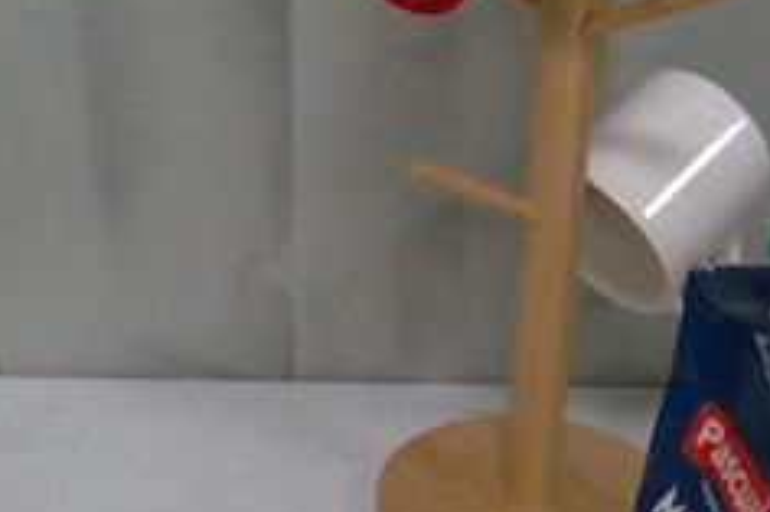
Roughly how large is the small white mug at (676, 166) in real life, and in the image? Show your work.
Real size: about 8.9 cm
Opposite edges: (618, 300), (713, 82)
Size in the image = sqrt((713 - 618)^2 + (300 - 82)^2) = 238 px
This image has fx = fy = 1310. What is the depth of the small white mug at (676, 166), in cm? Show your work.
Depth = focal length * real size / size in the image = 1310 * 8.9 / 238 = 49.0 cm
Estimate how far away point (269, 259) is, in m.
0.578
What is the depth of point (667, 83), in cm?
48.9
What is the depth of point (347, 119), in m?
0.528
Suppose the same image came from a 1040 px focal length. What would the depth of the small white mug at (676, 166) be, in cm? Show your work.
Depth = focal length * real size / size in the image = 1040 * 8.9 / 238 = 38.9 cm
